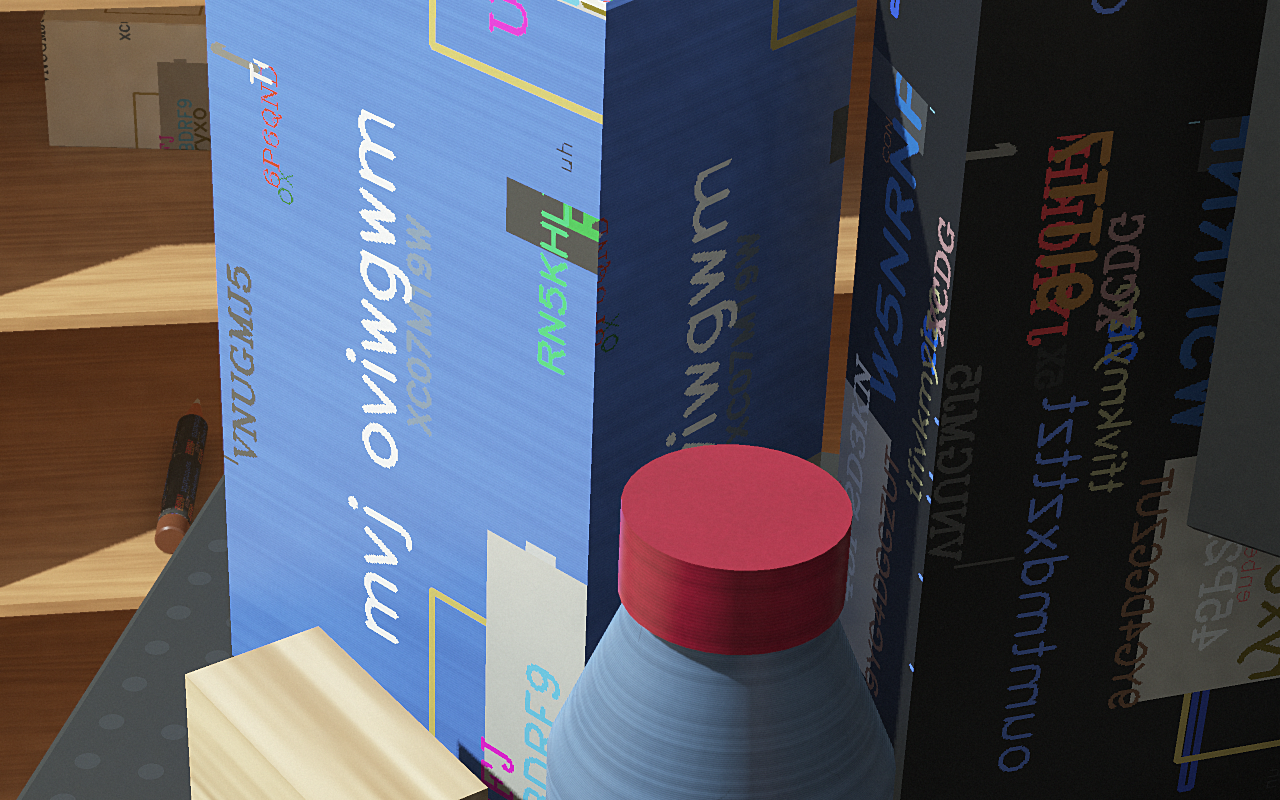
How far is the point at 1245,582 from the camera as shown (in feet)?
1.690

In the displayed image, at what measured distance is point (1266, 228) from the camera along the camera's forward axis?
17.73 inches

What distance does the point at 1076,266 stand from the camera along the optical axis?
0.470 meters

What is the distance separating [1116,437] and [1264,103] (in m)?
0.071

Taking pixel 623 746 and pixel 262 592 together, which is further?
pixel 262 592

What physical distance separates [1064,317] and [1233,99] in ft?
0.141

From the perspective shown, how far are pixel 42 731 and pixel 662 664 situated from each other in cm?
141.2

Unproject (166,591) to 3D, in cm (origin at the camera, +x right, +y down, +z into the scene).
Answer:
(-9.4, 3.8, 59.8)

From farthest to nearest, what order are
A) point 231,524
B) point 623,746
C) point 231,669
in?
point 231,524
point 231,669
point 623,746

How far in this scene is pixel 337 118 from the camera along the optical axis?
0.495m

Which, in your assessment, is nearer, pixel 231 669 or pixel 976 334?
pixel 976 334

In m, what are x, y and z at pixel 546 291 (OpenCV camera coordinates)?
(-0.015, -0.017, 0.474)

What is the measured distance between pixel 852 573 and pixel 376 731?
3.50 inches

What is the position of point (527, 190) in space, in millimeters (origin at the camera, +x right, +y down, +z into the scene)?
(-18, -33, 469)

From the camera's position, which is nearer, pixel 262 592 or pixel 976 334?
pixel 976 334

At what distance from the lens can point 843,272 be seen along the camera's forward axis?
60.86 inches

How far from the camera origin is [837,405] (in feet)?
5.785

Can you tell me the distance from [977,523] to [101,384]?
1317 mm

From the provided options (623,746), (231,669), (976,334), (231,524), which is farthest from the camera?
(231,524)

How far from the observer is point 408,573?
20.79 inches

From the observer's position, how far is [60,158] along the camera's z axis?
162.5cm

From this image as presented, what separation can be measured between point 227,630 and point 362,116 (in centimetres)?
13.8

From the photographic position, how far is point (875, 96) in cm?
48.5
